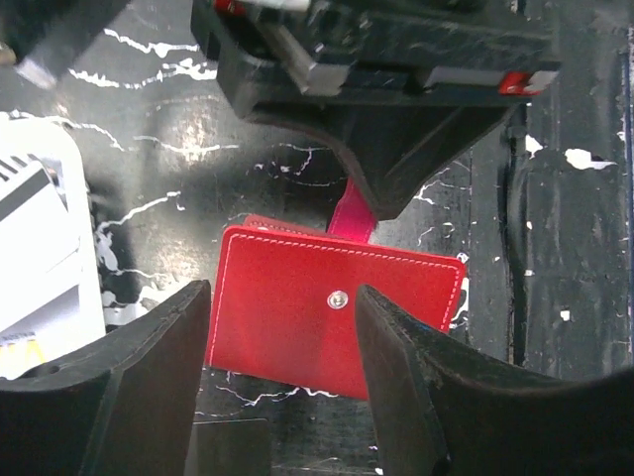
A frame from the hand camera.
The depth gap between point column 251, row 390 and the farther point column 514, row 171 is 5 centimeters.
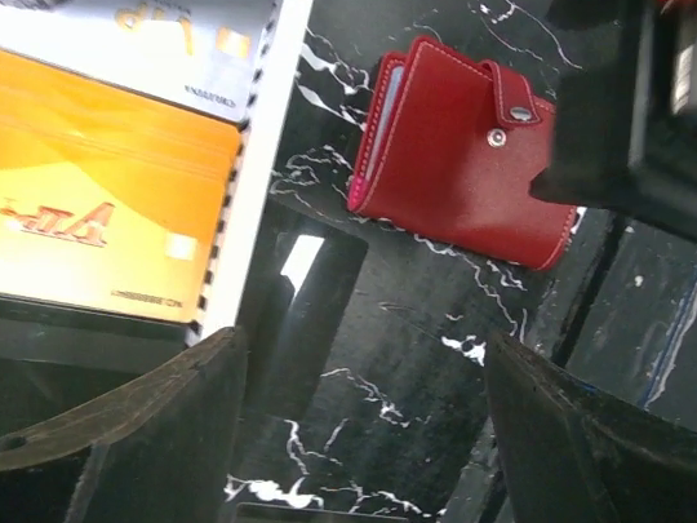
The depth gap between point column 145, row 430 and the farther point column 199, row 156 is 12 centimeters.
